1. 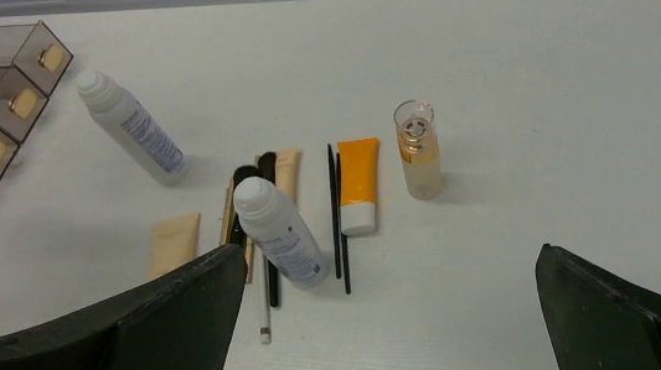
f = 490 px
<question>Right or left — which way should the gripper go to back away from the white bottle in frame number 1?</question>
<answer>right</answer>
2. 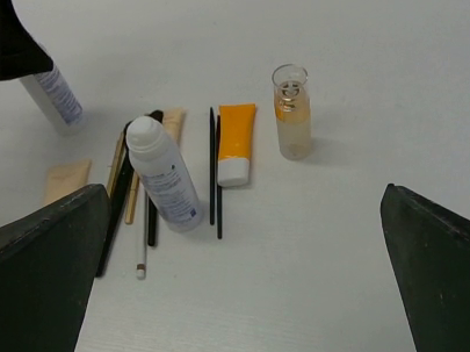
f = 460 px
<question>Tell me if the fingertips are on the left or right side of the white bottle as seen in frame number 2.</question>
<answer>right</answer>
